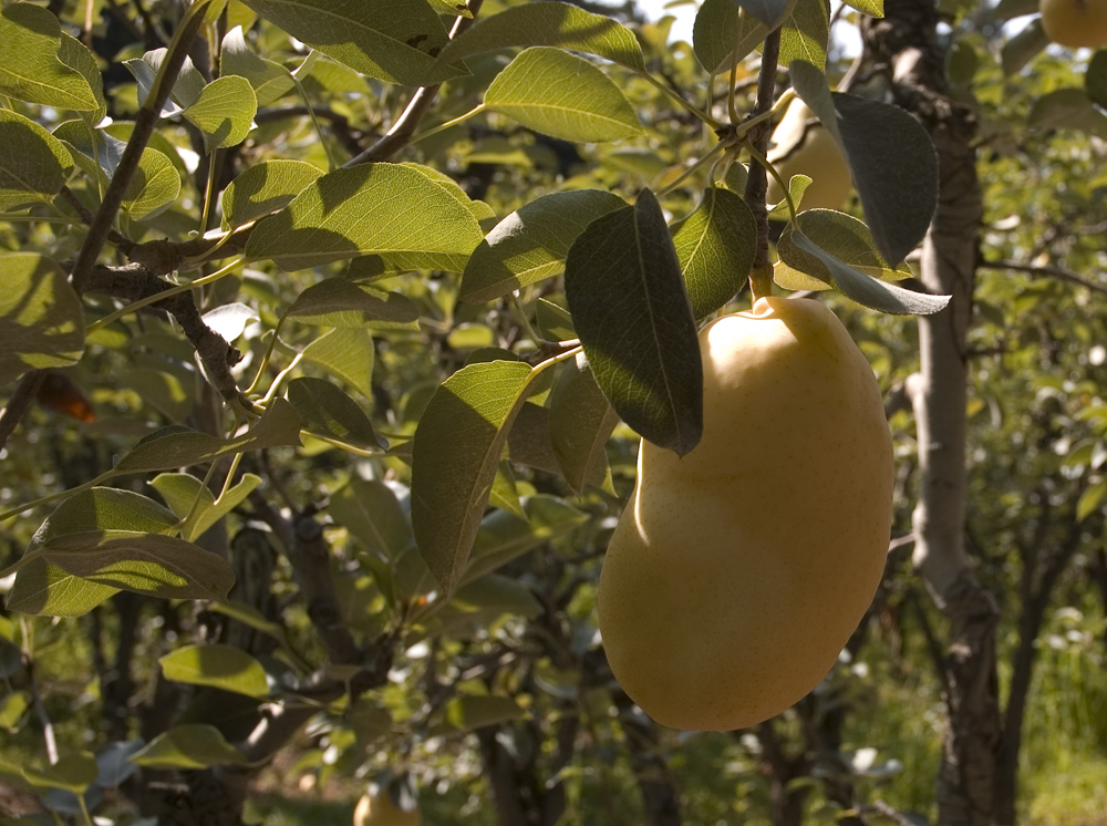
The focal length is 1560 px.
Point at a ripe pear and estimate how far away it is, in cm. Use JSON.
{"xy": [752, 527], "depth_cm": 40.9}
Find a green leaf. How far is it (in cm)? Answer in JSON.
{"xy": [638, 322], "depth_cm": 37.6}
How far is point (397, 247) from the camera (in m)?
0.446
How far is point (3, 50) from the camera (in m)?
0.434
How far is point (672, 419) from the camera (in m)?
0.372
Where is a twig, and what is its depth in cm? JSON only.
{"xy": [758, 173], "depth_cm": 43.0}
